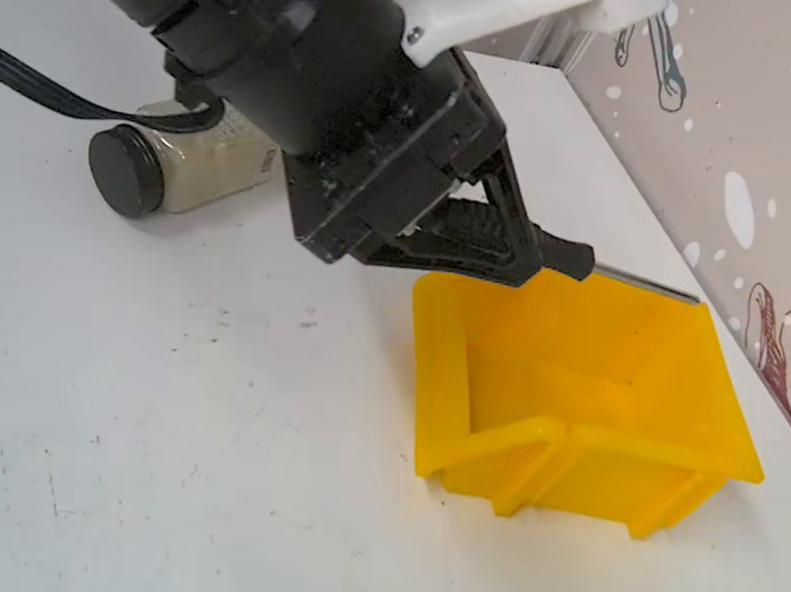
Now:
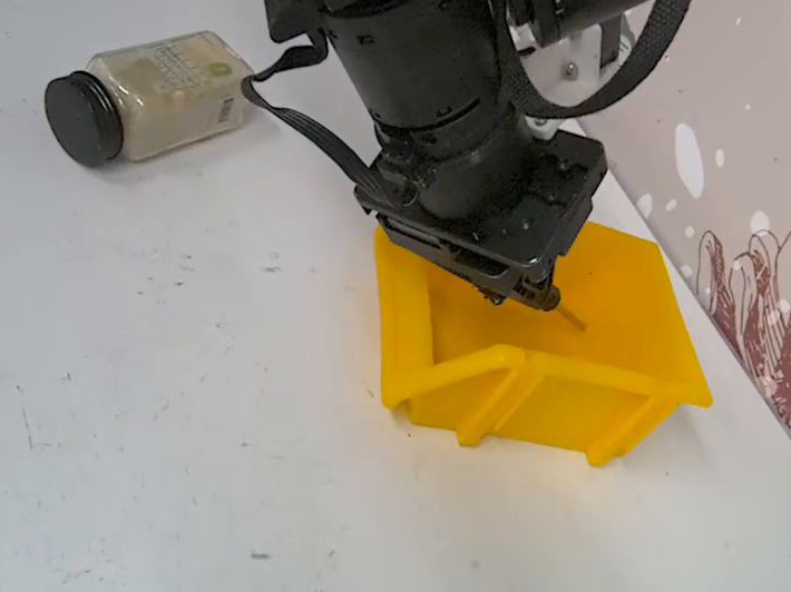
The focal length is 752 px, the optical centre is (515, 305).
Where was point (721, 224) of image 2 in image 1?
[772, 276]
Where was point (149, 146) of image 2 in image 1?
[190, 197]
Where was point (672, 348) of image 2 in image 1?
[722, 420]
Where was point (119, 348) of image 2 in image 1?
[150, 409]
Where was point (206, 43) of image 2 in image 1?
hidden
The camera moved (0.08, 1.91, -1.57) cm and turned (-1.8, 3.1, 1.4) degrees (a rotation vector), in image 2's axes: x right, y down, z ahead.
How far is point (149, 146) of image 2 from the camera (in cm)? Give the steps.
In image 1: (190, 197)
Lens distortion: small, but non-square pixels can throw off triangulation
Depth ≈ 41.6 cm
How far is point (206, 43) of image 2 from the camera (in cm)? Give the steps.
In image 1: hidden, so can't triangulate
Depth ≈ 44.4 cm
